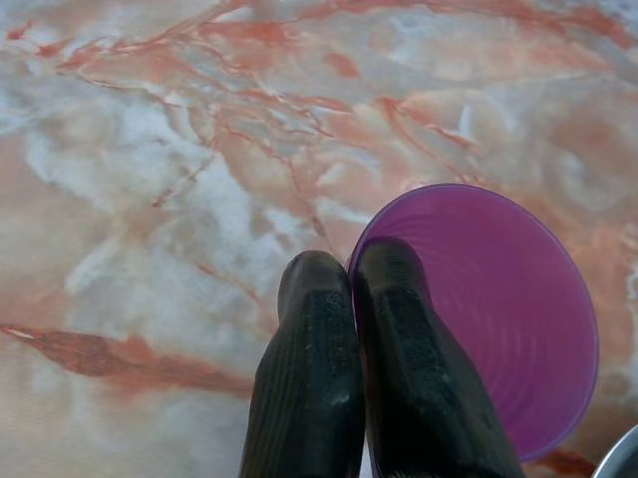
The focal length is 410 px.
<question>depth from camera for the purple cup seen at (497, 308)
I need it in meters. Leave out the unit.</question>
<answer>0.132</answer>
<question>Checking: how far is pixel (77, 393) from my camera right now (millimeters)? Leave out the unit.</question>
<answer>162</answer>
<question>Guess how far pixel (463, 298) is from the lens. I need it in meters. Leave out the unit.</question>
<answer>0.139</answer>
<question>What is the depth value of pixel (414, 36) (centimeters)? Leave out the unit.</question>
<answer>30.7</answer>
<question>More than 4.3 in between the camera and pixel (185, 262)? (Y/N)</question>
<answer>Y.</answer>
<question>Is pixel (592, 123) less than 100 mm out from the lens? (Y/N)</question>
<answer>N.</answer>
